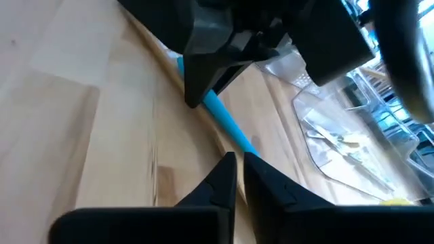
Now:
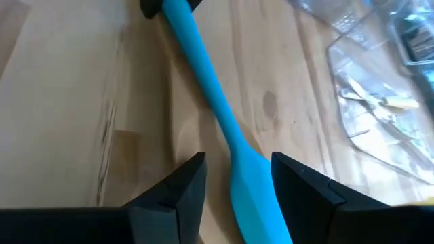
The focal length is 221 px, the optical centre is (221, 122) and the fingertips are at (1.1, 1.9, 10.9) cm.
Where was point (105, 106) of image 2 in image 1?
[150, 150]
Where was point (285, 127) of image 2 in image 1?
[269, 160]
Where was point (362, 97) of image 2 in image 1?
[324, 136]
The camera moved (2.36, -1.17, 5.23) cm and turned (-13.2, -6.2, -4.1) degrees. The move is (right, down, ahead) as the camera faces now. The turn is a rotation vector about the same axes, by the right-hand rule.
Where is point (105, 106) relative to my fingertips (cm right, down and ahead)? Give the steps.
Same point in image 1: (150, 150)
Lens distortion: small
With the camera's turn undone = (150, 150) rotated by (13.2, 6.2, 4.1) degrees = (176, 95)
Disparity in x = 176 − 105 = 71 px
Pixels from centre = 176 − 221 = -45 px
Depth = (focal length × move right − pixels from centre × move ahead) ÷ disparity = (221 × 2.36 − (-45) × 5.23) ÷ 71 = (521.56 − (-235.35)) ÷ 71 = 756.91 ÷ 71 = 10.7 cm
Right of the camera = (x − centre x) × depth ÷ focal length = (105 − 221) × 10.7 ÷ 221 = -5.6 cm
Down from the camera = (y − centre y) × depth ÷ focal length = (106 − 122) × 10.7 ÷ 221 = -0.8 cm
Offset = (right, down, depth) − fingertips = (-5.6, -0.8, 10.7) − (1.1, 1.9, 10.9) = (-6.7, -2.7, -0.2) cm
Between the fingers? no
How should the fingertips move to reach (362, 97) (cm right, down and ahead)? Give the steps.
Same point in image 1: (324, 136)
Lens distortion: small
With the camera's turn undone = (324, 136) rotated by (13.2, 6.2, 4.1) degrees = (356, 93)
Disparity in x = 356 − 362 = -6 px, too small to triangulate
Depth by eye ≈ 28.9 cm
Right of the camera ≈ 18.7 cm
Down from the camera ≈ -3.3 cm
Offset = (right, down, depth) − fingertips = (18.7, -3.3, 28.9) − (1.1, 1.9, 10.9) = (17.6, -5.2, 18.0) cm
Between the fingers? no
